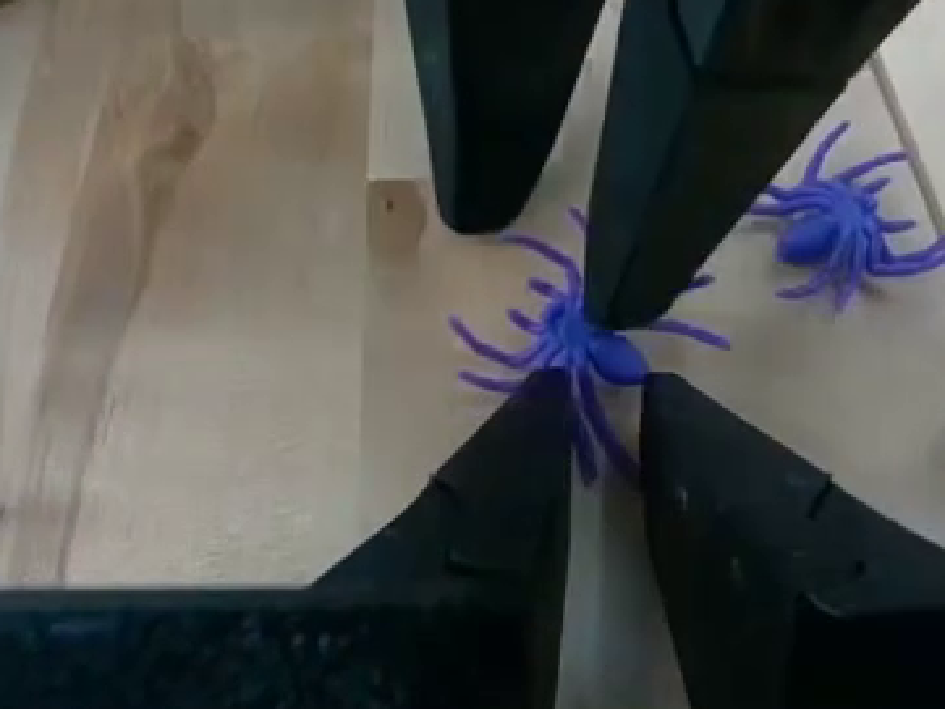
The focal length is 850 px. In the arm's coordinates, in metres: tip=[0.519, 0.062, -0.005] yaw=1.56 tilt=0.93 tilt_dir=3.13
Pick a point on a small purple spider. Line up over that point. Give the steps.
Small purple spider: pixel (569, 341)
Spot straight below the gripper: (605, 417)
Error right in the picture ~ -0.005 m
Error up in the picture ~ 0.011 m
Picture right, in the arm's axes = (cos(yaw), sin(yaw)) = (cos(1.56), sin(1.56)) = (0.011, 1.000)
Picture up, in the arm's axes = (-sin(yaw), cos(yaw)) = (-1.000, 0.011)
Move = error right * picture right + error up * picture up = -0.005 * (0.011, 1.000) + 0.011 * (-1.000, 0.011) = (-0.011, -0.005) m
Goal = tip + move = (0.519, 0.062) + (-0.011, -0.005) = (0.508, 0.057) m
Distance to move = sqrt((-0.011)**2 + (-0.005)**2) = 0.012 m
Lined up before the move (within 0.02 m)? 0.012 < 0.02, so yes
